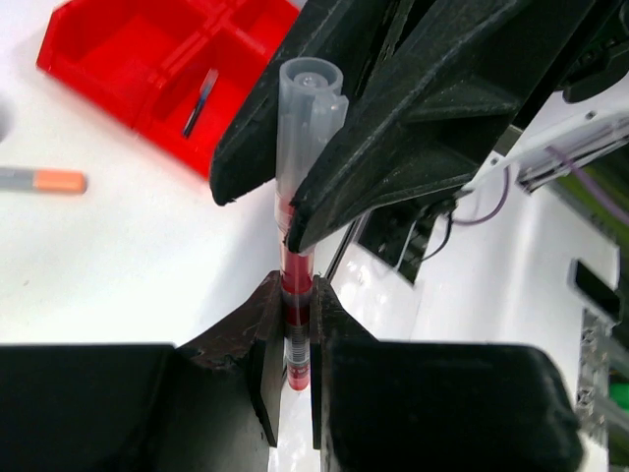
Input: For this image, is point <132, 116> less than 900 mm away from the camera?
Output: yes
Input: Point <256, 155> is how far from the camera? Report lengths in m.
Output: Close to 0.082 m.
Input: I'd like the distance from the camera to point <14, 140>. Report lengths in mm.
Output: It's about 421 mm away.
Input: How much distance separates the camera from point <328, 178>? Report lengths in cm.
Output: Looks like 7.2 cm.
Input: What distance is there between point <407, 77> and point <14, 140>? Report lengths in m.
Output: Best guess: 0.499 m.
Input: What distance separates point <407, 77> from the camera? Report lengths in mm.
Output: It's about 74 mm away.
